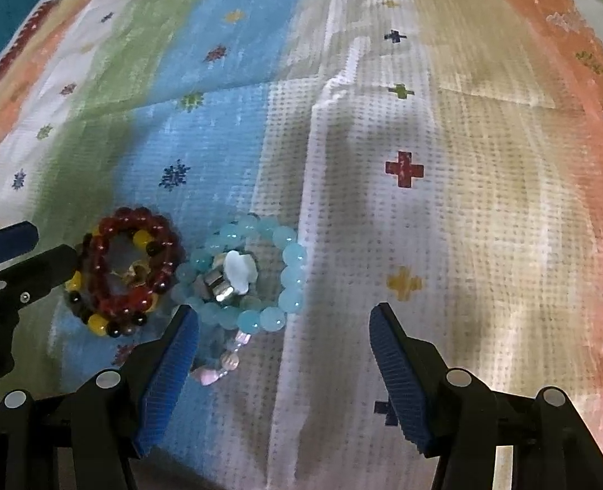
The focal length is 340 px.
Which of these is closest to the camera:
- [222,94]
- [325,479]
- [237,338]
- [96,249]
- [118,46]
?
[325,479]

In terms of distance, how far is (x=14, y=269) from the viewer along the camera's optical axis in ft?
0.36

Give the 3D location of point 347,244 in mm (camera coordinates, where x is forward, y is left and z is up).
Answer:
(166, -22, 0)

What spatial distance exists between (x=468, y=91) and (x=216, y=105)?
16.7 centimetres

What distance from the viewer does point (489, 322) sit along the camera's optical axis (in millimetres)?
141

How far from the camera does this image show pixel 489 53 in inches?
7.52

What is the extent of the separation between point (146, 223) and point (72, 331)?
0.09 m

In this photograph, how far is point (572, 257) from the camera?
14.2 centimetres

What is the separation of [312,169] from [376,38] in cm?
12.1

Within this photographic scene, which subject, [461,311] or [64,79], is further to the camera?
[64,79]

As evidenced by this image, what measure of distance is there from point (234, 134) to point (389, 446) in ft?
0.63

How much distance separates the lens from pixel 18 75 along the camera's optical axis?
13.04 inches

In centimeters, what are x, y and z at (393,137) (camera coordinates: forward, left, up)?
(17.8, -5.1, 5.9)

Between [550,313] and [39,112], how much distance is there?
468mm

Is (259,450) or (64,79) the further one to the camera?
(64,79)

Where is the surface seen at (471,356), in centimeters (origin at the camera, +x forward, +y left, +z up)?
(13.7, -7.7, -5.1)

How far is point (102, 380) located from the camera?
2.84 inches

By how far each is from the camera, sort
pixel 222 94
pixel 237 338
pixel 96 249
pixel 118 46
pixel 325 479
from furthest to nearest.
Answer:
pixel 118 46 → pixel 222 94 → pixel 96 249 → pixel 237 338 → pixel 325 479

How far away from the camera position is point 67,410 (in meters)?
0.06

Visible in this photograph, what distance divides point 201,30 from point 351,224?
235mm

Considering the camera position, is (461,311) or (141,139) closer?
(461,311)

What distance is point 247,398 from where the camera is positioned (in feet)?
0.50

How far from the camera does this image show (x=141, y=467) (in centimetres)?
14.4
